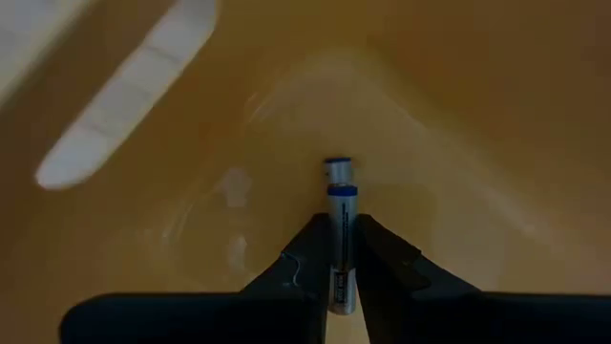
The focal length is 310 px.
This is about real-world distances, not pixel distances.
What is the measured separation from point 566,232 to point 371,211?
0.067m

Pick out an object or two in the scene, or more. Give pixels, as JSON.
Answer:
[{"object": "yellow tray", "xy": [458, 114]}]

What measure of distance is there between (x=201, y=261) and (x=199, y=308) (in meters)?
0.089

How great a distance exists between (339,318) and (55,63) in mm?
140

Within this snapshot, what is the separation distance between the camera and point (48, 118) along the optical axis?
0.379 ft

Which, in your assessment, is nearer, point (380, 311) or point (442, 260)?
point (380, 311)

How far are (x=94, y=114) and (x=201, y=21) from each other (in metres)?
0.055

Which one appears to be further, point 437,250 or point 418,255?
point 437,250

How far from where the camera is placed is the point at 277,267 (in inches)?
2.67

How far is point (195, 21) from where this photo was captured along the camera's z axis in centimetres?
12.0

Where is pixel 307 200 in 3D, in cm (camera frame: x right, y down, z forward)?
(0.0, 0.9, 10.9)

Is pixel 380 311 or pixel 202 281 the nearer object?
pixel 380 311

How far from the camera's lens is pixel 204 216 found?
0.377ft

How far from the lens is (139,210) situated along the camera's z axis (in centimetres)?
11.4

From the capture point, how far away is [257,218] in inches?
4.35

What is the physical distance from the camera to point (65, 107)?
11.7 centimetres

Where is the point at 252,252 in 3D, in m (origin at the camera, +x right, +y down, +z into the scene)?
(-0.020, 0.028, 0.111)

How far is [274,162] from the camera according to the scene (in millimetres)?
109
